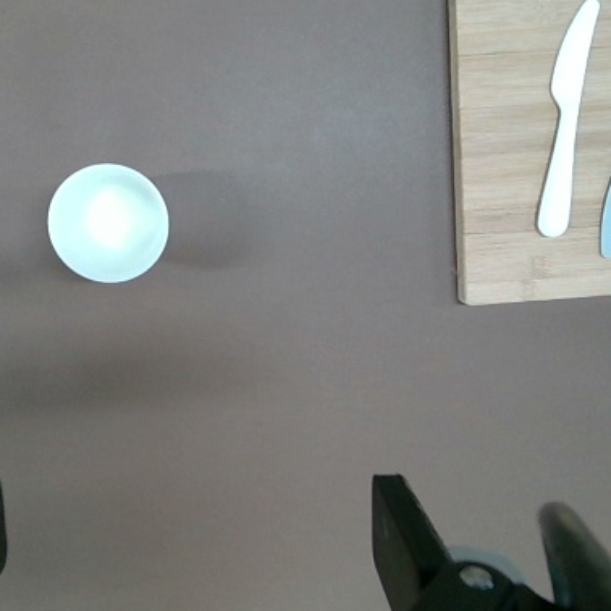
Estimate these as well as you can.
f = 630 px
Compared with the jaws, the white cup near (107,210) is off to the left.
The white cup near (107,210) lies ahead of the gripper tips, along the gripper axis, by 28.0 cm.
